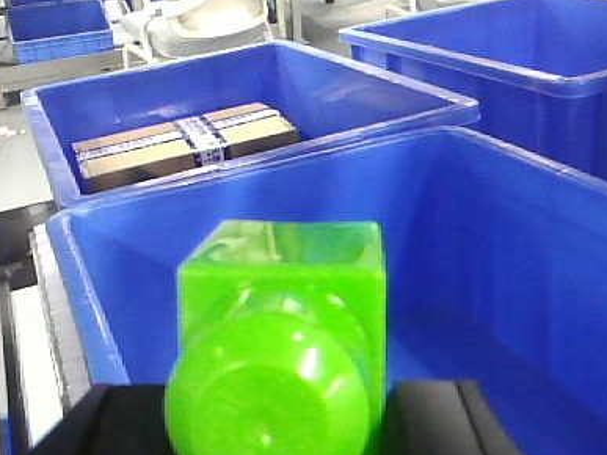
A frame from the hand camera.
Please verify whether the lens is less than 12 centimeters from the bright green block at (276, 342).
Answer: yes
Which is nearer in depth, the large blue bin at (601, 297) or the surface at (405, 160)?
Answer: the large blue bin at (601, 297)
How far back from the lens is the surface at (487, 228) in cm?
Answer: 59.7 centimeters
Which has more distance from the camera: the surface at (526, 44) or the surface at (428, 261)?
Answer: the surface at (526, 44)
